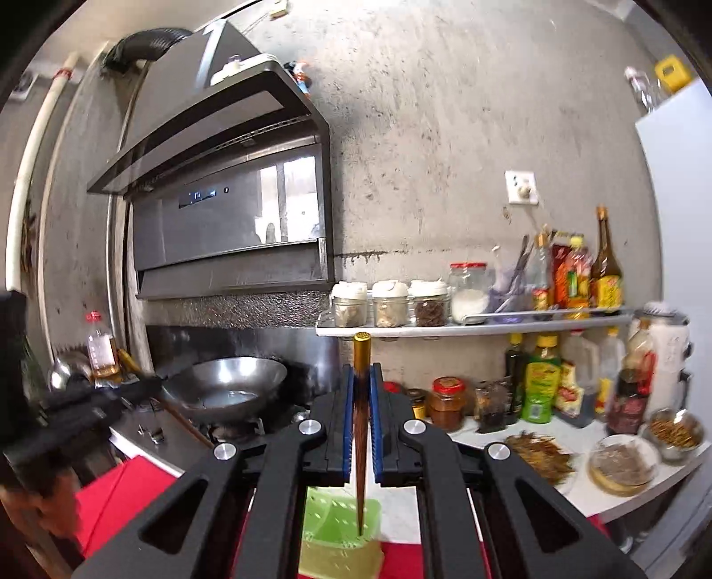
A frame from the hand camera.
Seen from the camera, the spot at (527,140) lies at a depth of 552 millimeters.
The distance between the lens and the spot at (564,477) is 329 millimeters.
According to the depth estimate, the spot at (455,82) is 571 millimeters from the camera.
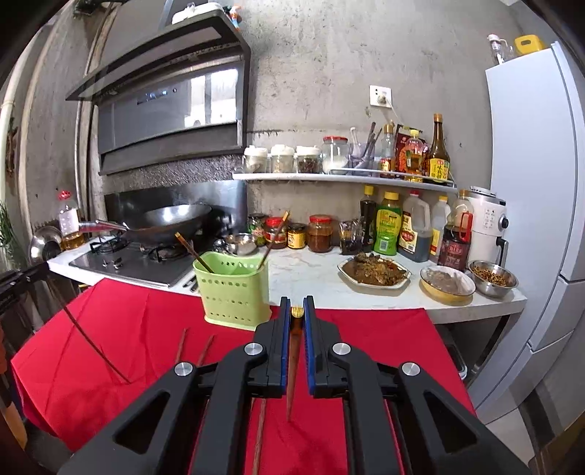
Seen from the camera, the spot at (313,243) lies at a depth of 844 millimeters.
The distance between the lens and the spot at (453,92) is 596 millimeters.
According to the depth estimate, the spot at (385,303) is 529 millimeters from the camera.
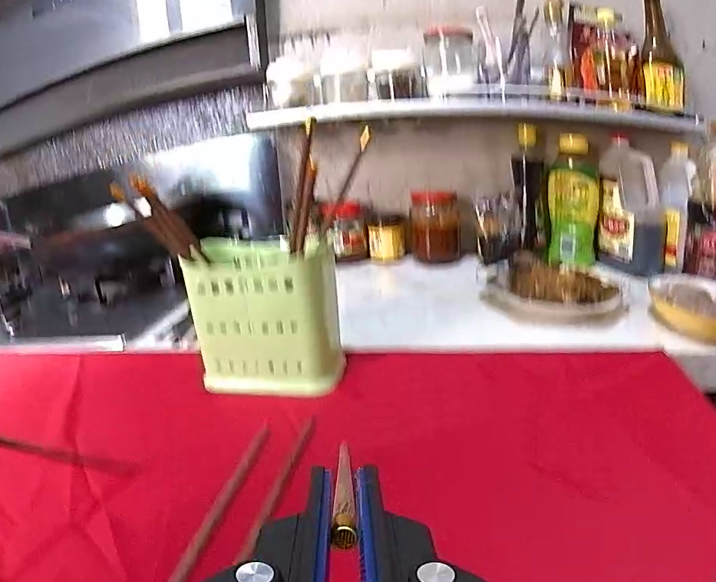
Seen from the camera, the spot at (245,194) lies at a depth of 940 millimeters.
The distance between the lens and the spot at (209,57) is 825 millimeters.
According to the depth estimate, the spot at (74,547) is 249 millimeters from the camera.
